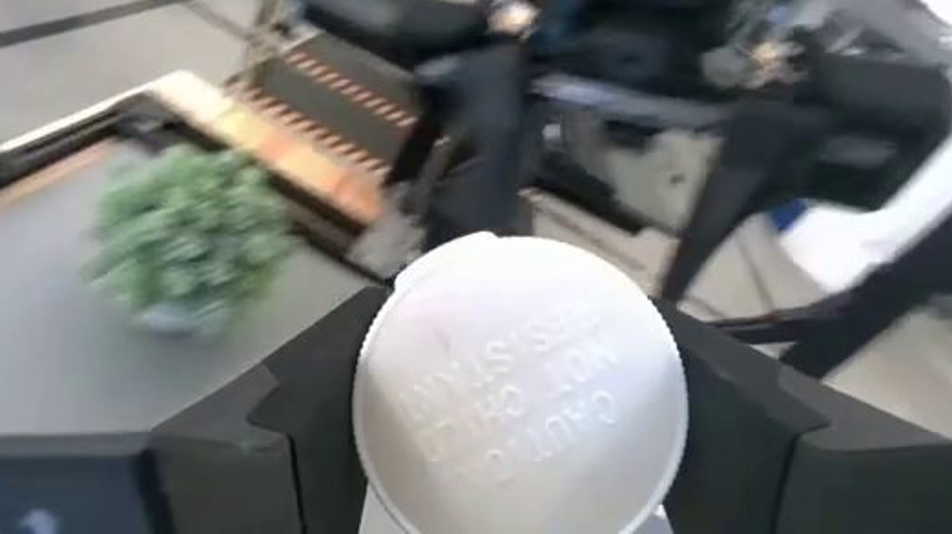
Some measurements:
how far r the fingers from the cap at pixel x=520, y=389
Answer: 34 millimeters from the fingertips.
